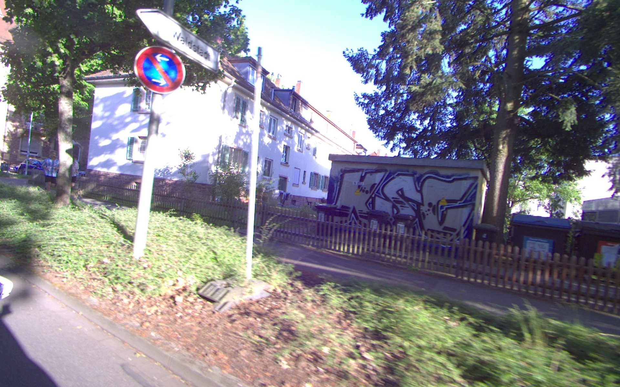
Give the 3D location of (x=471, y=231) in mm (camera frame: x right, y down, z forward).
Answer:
(4494, 802, 8964)

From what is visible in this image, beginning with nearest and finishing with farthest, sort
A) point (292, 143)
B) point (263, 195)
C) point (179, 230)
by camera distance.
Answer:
1. point (179, 230)
2. point (263, 195)
3. point (292, 143)

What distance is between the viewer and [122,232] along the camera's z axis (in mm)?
4994

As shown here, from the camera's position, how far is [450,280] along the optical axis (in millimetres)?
6340

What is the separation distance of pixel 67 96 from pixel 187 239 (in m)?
5.20

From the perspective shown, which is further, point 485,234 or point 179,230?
point 485,234

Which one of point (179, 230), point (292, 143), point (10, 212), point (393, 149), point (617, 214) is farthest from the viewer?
point (292, 143)

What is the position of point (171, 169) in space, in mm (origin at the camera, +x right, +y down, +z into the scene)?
(-7691, -1761, 17544)

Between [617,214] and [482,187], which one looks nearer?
[482,187]

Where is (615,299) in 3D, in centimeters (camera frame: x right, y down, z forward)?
(608, 186, 636)

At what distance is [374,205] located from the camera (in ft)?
34.4

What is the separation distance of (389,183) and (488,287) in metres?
4.71

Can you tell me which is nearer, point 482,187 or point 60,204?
point 60,204

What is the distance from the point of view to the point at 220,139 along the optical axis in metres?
17.0

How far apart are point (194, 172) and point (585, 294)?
15.8 metres

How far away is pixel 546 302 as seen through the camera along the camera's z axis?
5.48m

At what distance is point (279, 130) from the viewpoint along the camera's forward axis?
74.3 ft

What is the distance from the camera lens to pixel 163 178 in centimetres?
1767

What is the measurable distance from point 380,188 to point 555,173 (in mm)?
10514

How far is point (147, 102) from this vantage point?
18827 mm

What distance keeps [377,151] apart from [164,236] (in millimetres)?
56998

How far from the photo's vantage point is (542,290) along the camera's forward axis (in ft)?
20.8

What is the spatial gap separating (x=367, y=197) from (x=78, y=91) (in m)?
9.28
